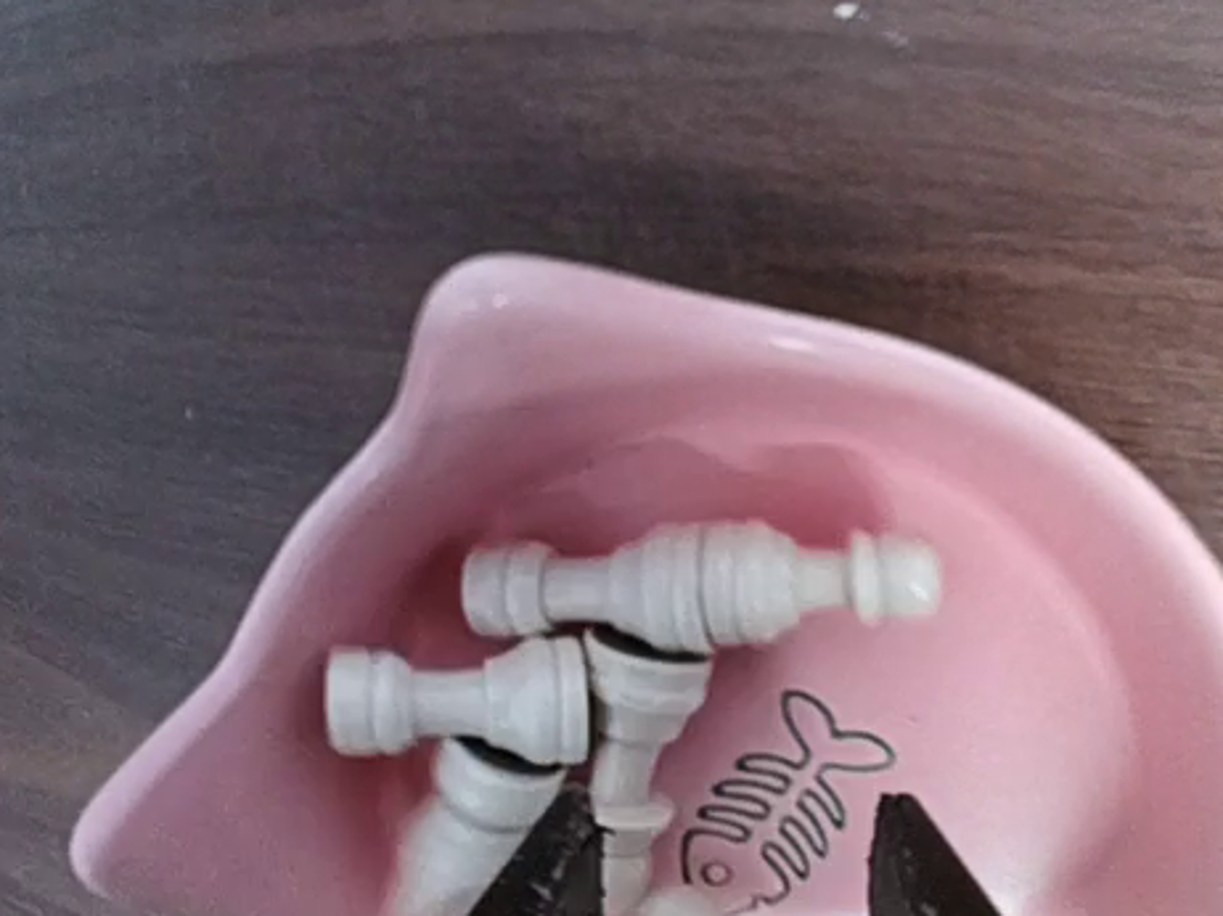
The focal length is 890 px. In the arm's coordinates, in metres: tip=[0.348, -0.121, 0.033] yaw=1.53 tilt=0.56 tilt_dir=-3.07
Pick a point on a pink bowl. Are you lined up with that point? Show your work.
Pink bowl: pixel (1084, 718)
Where the gripper would land: (749, 782)
Offset right in the image ≈ 0.044 m
Offset up in the image ≈ 0.010 m
Image right, in the arm's axes = (cos(yaw), sin(yaw)) = (cos(1.53), sin(1.53)) = (0.041, 0.999)
Image up, in the arm's axes = (-sin(yaw), cos(yaw)) = (-0.999, 0.041)
Move = offset right × image right + offset up × image up = 0.044 × (0.041, 0.999) + 0.010 × (-0.999, 0.041) = (-0.008, 0.044) m
New position = tip + move = (0.348, -0.121) + (-0.008, 0.044) = (0.340, -0.077) m
Distance to move = √((-0.008)² + 0.044²) = 0.045 m
Lined up (within 0.02 m)? 0.045 ≥ 0.02, so no
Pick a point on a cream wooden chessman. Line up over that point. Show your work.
Cream wooden chessman: pixel (700, 586)
Where the gripper would land: (749, 782)
Offset right in the image ≈ -0.004 m
Offset up in the image ≈ 0.030 m
Image right, in the arm's axes = (cos(yaw), sin(yaw)) = (cos(1.53), sin(1.53)) = (0.041, 0.999)
Image up, in the arm's axes = (-sin(yaw), cos(yaw)) = (-0.999, 0.041)
Move = offset right × image right + offset up × image up = -0.004 × (0.041, 0.999) + 0.030 × (-0.999, 0.041) = (-0.030, -0.003) m
New position = tip + move = (0.348, -0.121) + (-0.030, -0.003) = (0.318, -0.124) m
Distance to move = √((-0.030)² + (-0.003)²) = 0.030 m
Lined up before moving (within 0.02 m)? 0.030 ≥ 0.02, so no
